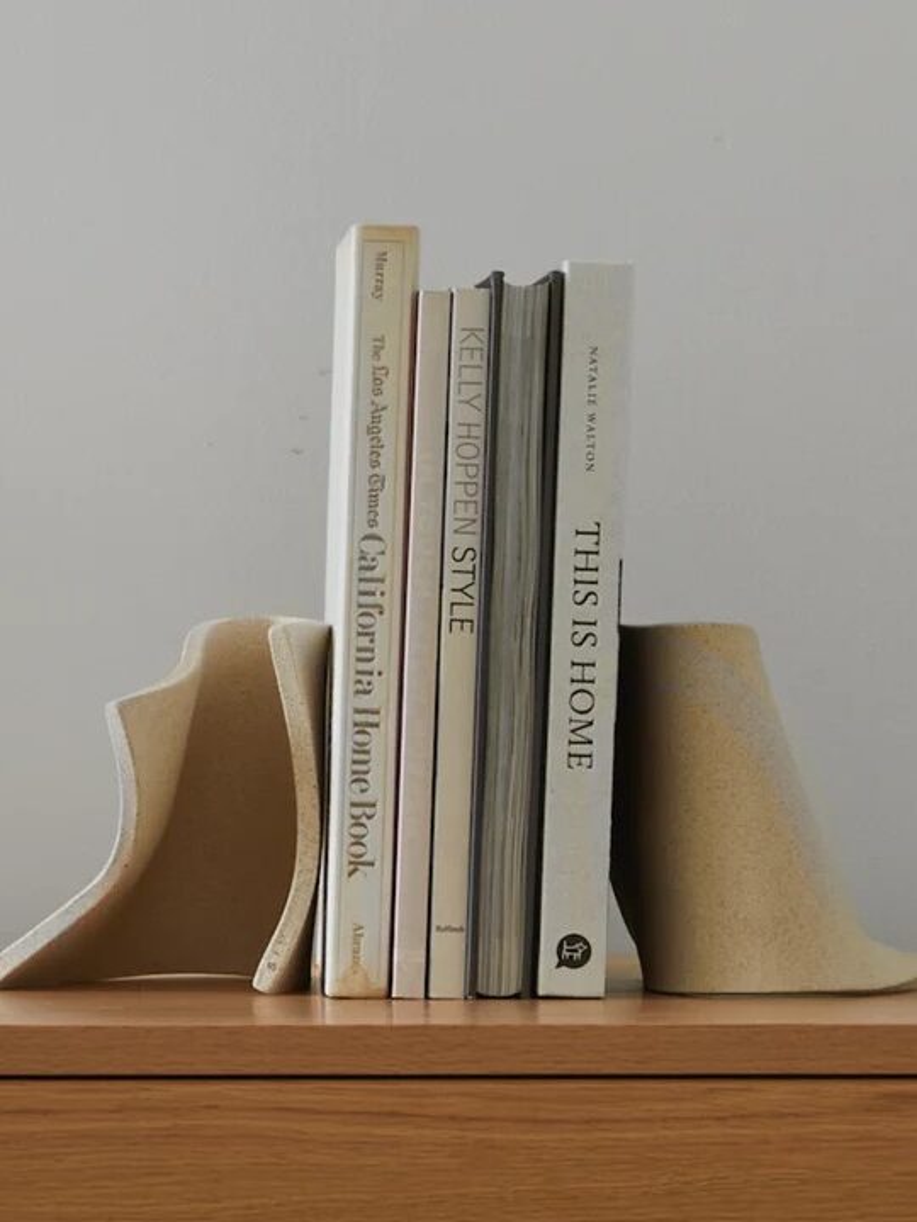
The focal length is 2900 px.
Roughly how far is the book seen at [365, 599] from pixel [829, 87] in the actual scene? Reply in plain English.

Around 42.8cm, point to point.

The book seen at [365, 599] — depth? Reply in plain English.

It's 101.9cm away.

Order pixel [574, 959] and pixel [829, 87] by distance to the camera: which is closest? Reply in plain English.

Pixel [574, 959] sits closer.

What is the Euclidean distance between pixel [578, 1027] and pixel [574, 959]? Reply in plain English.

I'd say 7.4cm.

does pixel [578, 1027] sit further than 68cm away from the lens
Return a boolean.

true

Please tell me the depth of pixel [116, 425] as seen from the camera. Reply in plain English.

Estimated at 127.6cm.

